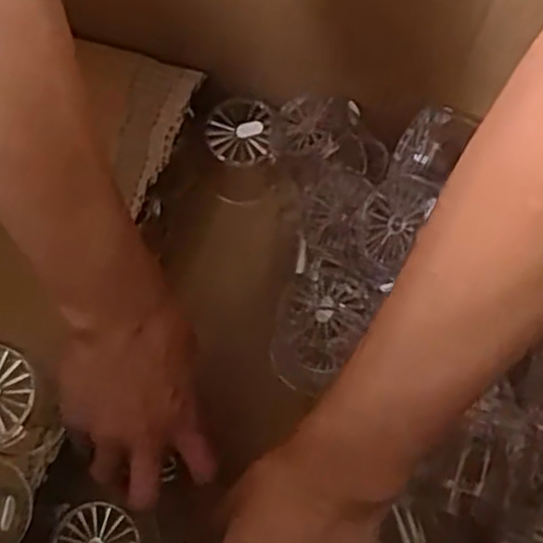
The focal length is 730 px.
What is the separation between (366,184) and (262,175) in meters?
0.090

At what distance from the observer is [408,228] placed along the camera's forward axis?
42.6 cm

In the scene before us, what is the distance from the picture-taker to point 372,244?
435mm

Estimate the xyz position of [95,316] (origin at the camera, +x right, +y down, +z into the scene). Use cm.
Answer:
(-8.1, 2.0, 33.1)

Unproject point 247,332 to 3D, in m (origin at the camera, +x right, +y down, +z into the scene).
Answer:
(-0.020, 0.049, 0.586)

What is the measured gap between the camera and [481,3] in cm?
36.3

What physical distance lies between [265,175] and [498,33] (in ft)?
0.620

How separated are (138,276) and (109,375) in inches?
2.21

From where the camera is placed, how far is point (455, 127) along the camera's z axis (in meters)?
0.449

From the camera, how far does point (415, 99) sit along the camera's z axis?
449 mm

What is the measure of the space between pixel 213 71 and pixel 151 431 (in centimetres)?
24.8

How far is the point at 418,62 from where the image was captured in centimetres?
42.0

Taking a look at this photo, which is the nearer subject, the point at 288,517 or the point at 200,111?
the point at 288,517

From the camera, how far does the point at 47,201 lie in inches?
10.89

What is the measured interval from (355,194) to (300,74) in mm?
83

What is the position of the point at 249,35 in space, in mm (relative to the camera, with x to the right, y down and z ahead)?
(-14, -141, 444)

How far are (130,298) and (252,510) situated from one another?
0.369 feet

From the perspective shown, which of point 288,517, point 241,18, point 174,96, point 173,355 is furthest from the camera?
point 174,96

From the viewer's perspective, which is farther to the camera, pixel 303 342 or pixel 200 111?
pixel 200 111

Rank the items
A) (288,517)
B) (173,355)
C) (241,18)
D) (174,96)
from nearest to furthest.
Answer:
(288,517), (173,355), (241,18), (174,96)

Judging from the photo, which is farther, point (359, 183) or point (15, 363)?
point (359, 183)

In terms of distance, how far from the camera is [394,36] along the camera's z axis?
0.408 meters

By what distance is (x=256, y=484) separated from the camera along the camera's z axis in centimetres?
33.7
